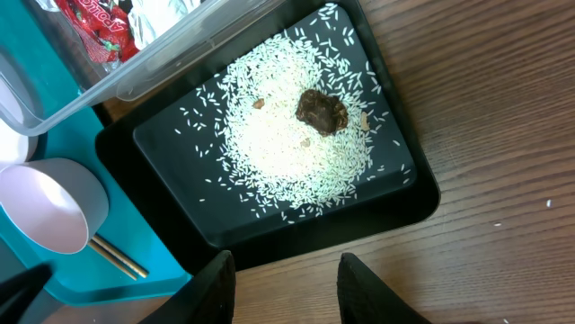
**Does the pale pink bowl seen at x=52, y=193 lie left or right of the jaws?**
left

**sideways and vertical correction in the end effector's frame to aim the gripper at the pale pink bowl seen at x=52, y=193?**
0.275 m to the left, 0.105 m down

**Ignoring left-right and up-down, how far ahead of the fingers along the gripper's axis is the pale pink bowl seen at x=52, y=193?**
0.219 m

